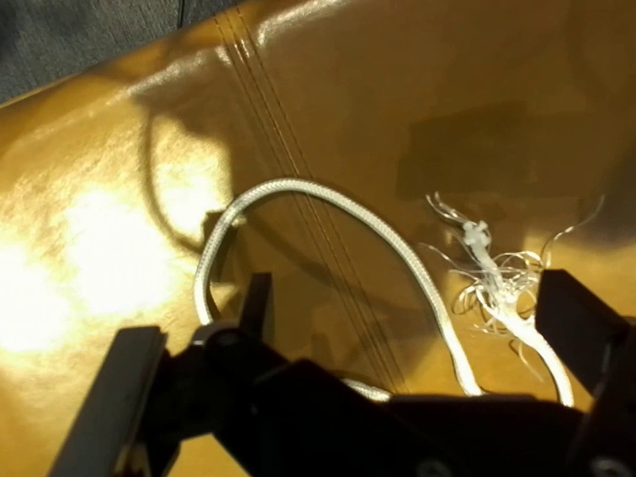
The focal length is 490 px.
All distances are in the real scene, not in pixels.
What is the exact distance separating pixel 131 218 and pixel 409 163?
0.141 meters

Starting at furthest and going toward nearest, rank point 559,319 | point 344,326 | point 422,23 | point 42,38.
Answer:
point 42,38, point 344,326, point 422,23, point 559,319

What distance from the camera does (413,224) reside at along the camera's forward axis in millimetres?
243

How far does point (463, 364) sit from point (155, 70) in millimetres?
215

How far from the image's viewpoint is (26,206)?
0.790ft

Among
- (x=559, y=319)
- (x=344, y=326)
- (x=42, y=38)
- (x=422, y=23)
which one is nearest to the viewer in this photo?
(x=559, y=319)

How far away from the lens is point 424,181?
0.787 feet

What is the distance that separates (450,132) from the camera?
0.236m

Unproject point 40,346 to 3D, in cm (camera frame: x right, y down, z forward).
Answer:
(-14.3, 5.5, 25.1)

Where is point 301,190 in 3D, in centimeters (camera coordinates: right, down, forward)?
(-0.8, -2.4, 23.9)

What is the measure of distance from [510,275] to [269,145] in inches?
5.40

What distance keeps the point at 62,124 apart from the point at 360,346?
7.31 inches

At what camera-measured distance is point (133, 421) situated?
8.8 centimetres

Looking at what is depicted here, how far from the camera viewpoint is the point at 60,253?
0.803ft

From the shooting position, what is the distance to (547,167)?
236 millimetres

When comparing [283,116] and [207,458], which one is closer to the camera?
[283,116]

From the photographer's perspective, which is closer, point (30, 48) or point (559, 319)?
point (559, 319)

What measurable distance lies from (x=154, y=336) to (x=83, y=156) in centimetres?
16.0

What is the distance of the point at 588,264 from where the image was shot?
0.794ft

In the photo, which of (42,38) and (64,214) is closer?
(64,214)

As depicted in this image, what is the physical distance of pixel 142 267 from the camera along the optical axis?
24.7 cm

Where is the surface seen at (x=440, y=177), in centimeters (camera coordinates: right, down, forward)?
(6.1, -3.0, 23.9)

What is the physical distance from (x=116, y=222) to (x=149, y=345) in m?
0.151
